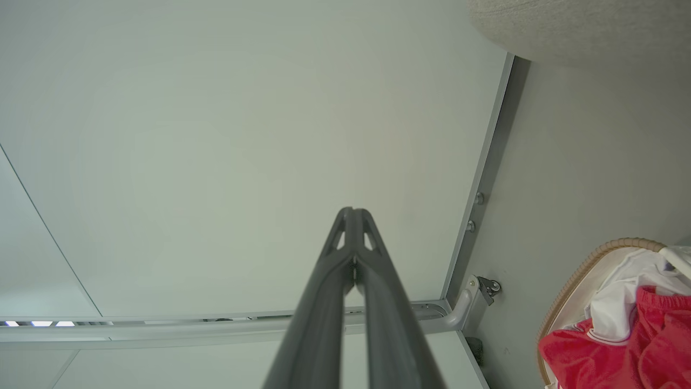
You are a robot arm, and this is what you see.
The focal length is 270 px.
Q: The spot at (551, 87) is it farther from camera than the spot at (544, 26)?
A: yes
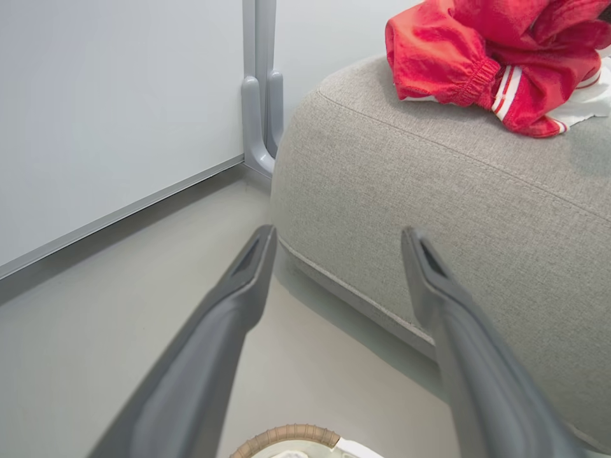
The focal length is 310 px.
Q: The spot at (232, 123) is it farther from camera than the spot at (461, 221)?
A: yes
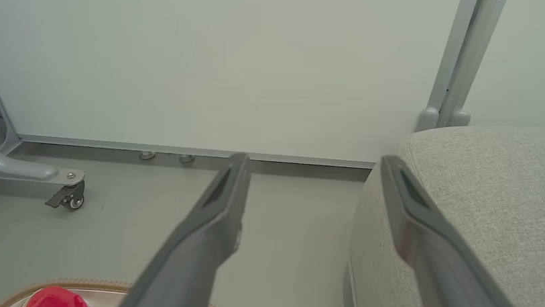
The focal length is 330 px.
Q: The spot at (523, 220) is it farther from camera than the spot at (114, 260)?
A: no
